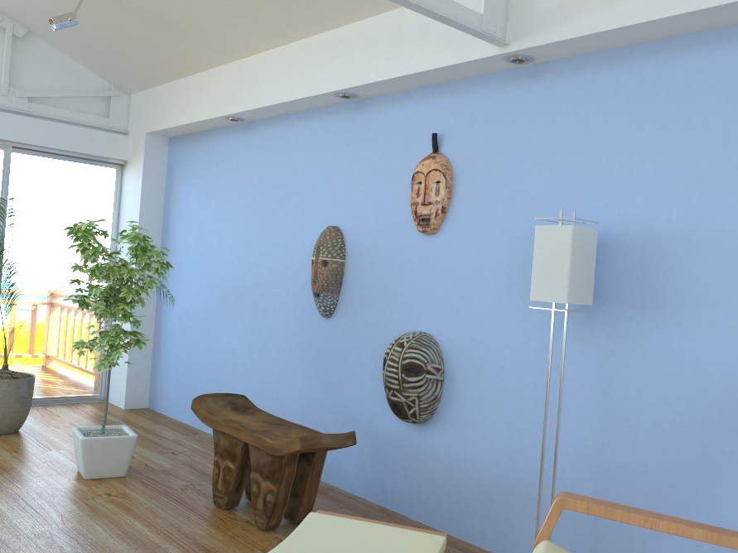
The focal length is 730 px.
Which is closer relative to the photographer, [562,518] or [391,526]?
[391,526]

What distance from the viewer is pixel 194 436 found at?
5110 millimetres

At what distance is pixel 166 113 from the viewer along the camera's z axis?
5.61 meters

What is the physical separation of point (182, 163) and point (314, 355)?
2.27m

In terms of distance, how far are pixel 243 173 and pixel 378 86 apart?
61.5 inches

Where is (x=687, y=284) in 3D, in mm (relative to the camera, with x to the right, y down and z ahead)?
(1176, 29, 2686)

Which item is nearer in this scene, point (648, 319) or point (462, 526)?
point (648, 319)

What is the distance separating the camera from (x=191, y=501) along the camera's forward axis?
12.2 feet

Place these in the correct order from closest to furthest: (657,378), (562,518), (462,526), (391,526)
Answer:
(391,526) < (657,378) < (562,518) < (462,526)

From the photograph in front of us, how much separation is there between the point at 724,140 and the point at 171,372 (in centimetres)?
438

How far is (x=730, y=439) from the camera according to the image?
2.54m

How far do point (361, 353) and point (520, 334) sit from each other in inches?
42.8

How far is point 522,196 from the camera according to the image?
3.28 m

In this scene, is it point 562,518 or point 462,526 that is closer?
point 562,518

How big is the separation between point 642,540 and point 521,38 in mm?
2069

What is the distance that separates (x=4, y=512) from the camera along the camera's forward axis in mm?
3381

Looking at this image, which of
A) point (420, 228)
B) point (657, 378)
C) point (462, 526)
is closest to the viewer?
point (657, 378)

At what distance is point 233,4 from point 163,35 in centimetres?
90

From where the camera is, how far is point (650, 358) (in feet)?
9.11

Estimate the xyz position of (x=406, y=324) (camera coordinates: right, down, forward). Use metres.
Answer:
(0.19, 0.25, 3.79)

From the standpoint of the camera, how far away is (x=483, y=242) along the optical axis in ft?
11.3

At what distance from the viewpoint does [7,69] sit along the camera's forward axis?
550 centimetres

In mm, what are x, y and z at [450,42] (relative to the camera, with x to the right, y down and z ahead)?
(377, -1085, 3397)
